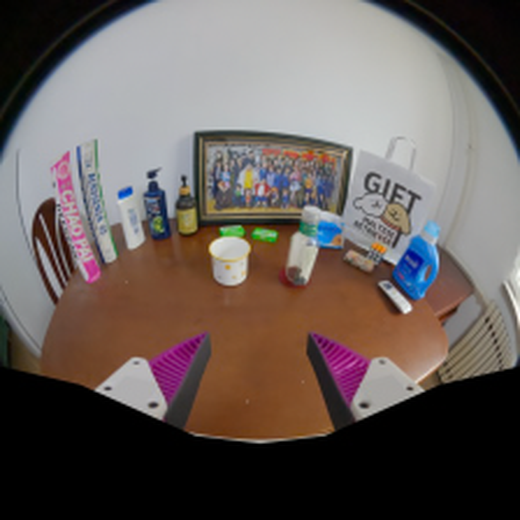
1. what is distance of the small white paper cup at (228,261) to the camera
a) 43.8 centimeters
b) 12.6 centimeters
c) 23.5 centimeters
a
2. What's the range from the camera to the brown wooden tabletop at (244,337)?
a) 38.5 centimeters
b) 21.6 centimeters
a
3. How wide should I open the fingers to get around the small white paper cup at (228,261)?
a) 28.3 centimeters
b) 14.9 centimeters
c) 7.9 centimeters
c
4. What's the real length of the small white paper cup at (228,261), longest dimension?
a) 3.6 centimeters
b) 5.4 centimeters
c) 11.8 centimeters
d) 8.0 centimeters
c
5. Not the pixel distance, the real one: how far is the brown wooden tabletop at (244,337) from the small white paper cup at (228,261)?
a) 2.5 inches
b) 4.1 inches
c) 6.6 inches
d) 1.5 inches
c
